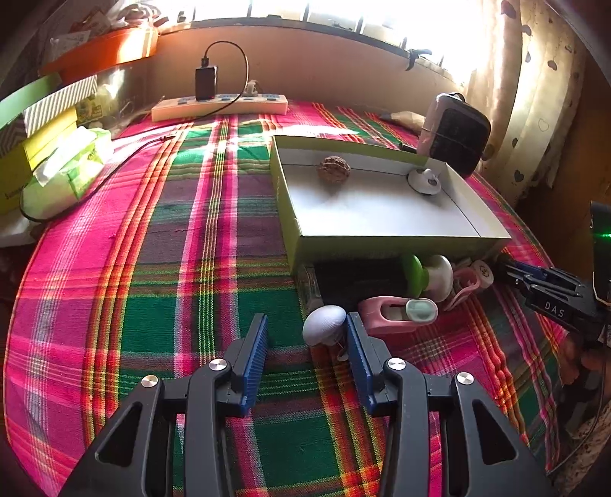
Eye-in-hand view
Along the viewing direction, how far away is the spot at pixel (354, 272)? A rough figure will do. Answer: ~134 mm.
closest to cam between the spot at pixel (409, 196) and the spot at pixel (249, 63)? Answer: The spot at pixel (409, 196).
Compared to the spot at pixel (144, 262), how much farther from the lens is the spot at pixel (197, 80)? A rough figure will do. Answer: ~154 mm.
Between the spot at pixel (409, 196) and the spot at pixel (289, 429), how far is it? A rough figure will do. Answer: ~251 mm.
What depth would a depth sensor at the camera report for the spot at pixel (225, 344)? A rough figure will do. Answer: ~116 mm.
